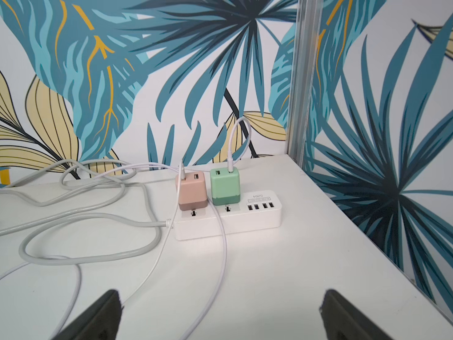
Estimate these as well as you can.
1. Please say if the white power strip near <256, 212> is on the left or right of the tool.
Right
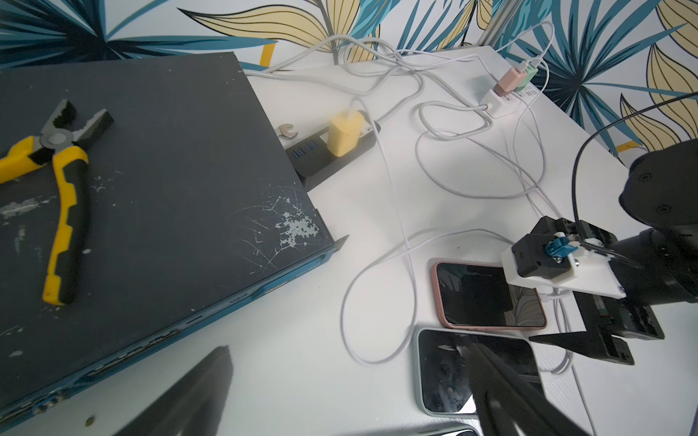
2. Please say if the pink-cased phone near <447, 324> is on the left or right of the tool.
Right
